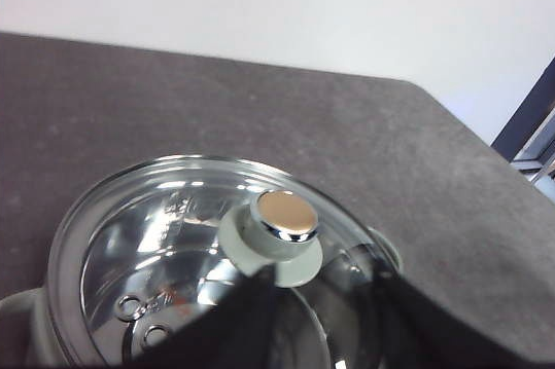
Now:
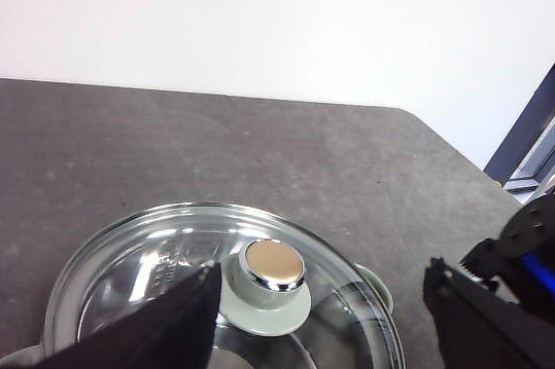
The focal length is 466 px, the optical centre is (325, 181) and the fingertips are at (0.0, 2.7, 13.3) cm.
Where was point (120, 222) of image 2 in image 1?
[126, 170]
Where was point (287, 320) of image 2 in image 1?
[297, 273]
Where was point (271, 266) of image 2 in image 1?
[284, 216]
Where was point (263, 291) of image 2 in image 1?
[274, 241]
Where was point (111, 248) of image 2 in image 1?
[117, 196]
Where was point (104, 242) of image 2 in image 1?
[110, 189]
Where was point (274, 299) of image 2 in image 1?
[285, 250]
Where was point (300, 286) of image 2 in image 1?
[311, 239]
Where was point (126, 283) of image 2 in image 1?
[133, 233]
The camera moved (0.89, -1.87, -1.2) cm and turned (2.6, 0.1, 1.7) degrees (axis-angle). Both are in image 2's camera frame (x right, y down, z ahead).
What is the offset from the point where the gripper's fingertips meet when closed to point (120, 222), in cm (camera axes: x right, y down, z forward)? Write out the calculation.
Match in image 1: (126, 170)
Lens distortion: small
Corrected for the turn = (126, 170) rotated by (-2.6, -0.1, -1.7) degrees = (125, 197)
Shift in y = 197 − 222 = -25 px
Pixels from centre = 197 − 181 = 16 px
Depth = (focal length × move down − pixels from centre × move ahead) ÷ shift = (466 × (-1.87) − 16 × (-1.2)) ÷ (-25) = (-871.42 − (-19.2)) ÷ (-25) = -852.22 ÷ (-25) = 34.1 cm
Right of the camera ≈ -14.8 cm
Down from the camera ≈ 3.0 cm
From the fingertips = (right, down, depth) − fingertips = (-14.8, 3.0, 34.1) − (0.0, 2.7, 13.3) = (-14.8, 0.3, 20.8) cm
Between the fingers? no
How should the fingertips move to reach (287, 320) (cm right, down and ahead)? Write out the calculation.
Match in image 1: (297, 273)
Lens distortion: small
Corrected for the turn = (297, 273) rotated by (-2.6, -0.1, -1.7) degrees = (299, 296)
Shift in y = 296 − 320 = -24 px
Pixels from centre = 296 − 181 = 115 px
Depth = (focal length × move down − pixels from centre × move ahead) ÷ shift = (466 × (-1.87) − 115 × (-1.2)) ÷ (-24) = (-871.42 − (-138)) ÷ (-24) = -733.42 ÷ (-24) = 30.6 cm
Right of the camera = (x − centre x) × depth ÷ focal length = (287 − 325) × 30.6 ÷ 466 = -2.5 cm
Down from the camera = (y − centre y) × depth ÷ focal length = (320 − 181) × 30.6 ÷ 466 = 9.1 cm
From the fingertips = (right, down, depth) − fingertips = (-2.5, 9.1, 30.6) − (0.0, 2.7, 13.3) = (-2.5, 6.4, 17.3) cm
Between the fingers? no
